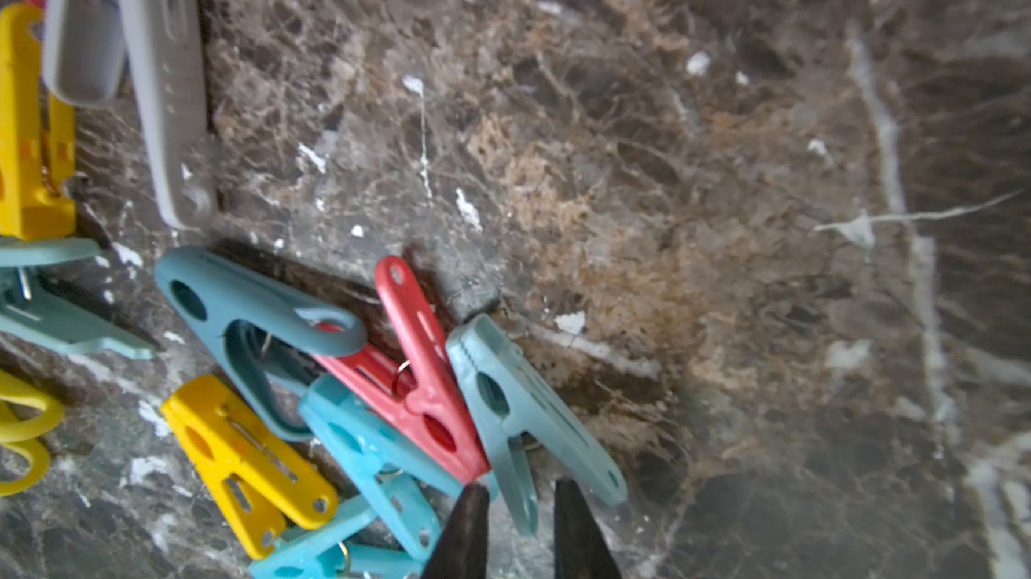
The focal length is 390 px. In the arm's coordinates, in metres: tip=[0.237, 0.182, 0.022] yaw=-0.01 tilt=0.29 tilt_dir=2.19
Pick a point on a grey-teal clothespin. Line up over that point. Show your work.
Grey-teal clothespin: at (524, 394)
Going straight down, the gripper lands at: (522, 496)
Offset right in the image ≈ 0.001 m
Offset up in the image ≈ 0.027 m
Image right, in the arm's axes = (cos(yaw), sin(yaw)) = (cos(-0.01), sin(-0.01)) = (1.000, -0.010)
Image up, in the arm's axes = (-sin(yaw), cos(yaw)) = (0.010, 1.000)
Move = offset right × image right + offset up × image up = 0.001 × (1.000, -0.010) + 0.027 × (0.010, 1.000) = (0.001, 0.027) m
New position = tip + move = (0.237, 0.182) + (0.001, 0.027) = (0.238, 0.209) m
Distance to move = √(0.001² + 0.027²) = 0.027 m
Lined up before moving (within 0.02 m)? 0.027 ≥ 0.02, so no
